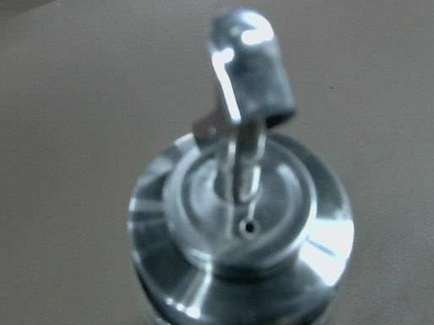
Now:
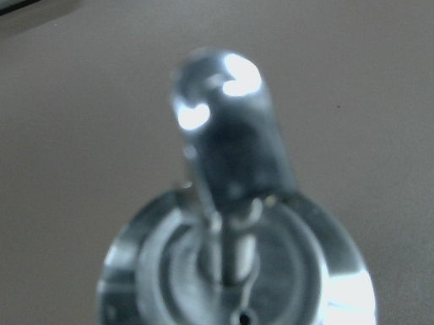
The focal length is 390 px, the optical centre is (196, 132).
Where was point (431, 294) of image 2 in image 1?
[411, 257]
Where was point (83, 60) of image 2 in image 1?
[86, 39]
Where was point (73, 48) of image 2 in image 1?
[77, 27]
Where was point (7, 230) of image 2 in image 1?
[16, 197]
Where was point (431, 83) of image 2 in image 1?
[420, 67]
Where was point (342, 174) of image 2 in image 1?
[333, 149]
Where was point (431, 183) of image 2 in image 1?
[415, 159]
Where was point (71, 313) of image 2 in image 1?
[78, 272]
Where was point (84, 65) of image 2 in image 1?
[88, 44]
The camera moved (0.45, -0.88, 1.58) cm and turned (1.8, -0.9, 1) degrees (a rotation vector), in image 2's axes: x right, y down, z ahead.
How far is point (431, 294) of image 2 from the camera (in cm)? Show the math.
Match in image 1: (411, 257)
Lens distortion: small
Corrected for the turn = (411, 257) rotated by (-1.8, 0.9, -1) degrees = (424, 268)
Disparity in y = 268 - 294 = -26 px
Pixels from centre = 268 - 132 = 136 px
Depth = (focal length * move down - pixels from centre * move ahead) / disparity = (390 * (-0.88) - 136 * 1.58) / (-26) = (-343.2 - 214.88) / (-26) = -558.08 / (-26) = 21.5 cm
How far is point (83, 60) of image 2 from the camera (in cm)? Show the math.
Match in image 1: (86, 39)
Lens distortion: small
Corrected for the turn = (86, 39) rotated by (-1.8, 0.9, -1) degrees = (92, 54)
Disparity in x = 92 - 83 = 9 px, too small to triangulate
Depth by eye ≈ 37.6 cm
